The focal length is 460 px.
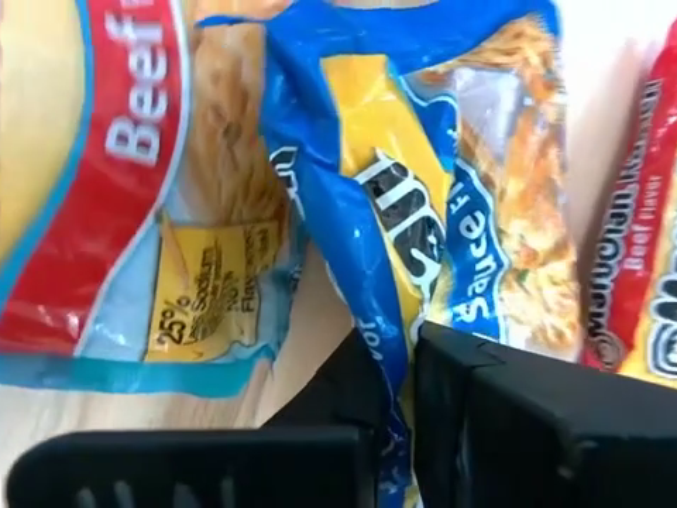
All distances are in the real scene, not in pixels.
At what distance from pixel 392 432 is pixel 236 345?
0.059 metres

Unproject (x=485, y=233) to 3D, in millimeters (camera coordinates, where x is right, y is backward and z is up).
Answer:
(35, -108, 5)

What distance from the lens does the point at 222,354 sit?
0.124m

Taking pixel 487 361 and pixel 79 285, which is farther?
pixel 79 285

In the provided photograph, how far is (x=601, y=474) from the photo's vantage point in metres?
0.035

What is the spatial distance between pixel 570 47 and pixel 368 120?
0.368 ft

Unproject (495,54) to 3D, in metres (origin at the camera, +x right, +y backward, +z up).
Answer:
(0.038, -0.110, 0.048)

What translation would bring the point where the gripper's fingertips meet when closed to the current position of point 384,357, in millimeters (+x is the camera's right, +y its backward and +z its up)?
(-4, 30, 2)

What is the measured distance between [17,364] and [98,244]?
0.115 feet

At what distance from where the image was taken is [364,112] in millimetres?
88

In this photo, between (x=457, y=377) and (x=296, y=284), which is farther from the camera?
(x=296, y=284)

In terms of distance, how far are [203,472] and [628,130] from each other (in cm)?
19.1

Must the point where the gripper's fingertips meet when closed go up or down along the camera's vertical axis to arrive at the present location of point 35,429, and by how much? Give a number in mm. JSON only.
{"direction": "down", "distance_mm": 25}

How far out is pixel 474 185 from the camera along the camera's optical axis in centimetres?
10.6

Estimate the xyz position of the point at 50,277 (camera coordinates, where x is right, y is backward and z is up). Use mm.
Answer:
(-62, -99, -5)

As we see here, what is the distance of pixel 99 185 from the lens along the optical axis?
9.7 cm

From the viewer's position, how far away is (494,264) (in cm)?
11.0

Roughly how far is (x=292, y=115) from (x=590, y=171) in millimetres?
130

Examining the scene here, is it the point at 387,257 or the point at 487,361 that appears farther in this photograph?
the point at 387,257

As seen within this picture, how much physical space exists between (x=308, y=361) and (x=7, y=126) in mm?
93

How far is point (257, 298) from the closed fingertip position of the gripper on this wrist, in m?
0.038

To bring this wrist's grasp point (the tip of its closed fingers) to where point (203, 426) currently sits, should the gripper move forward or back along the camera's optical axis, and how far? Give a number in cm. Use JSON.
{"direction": "forward", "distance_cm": 2.2}

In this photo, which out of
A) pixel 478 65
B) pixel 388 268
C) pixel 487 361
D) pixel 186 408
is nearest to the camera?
pixel 487 361

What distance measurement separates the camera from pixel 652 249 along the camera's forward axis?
0.492ft

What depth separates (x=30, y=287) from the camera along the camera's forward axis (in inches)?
3.86

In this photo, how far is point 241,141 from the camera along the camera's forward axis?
0.369 feet

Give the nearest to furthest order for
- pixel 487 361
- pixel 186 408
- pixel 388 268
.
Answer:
1. pixel 487 361
2. pixel 388 268
3. pixel 186 408
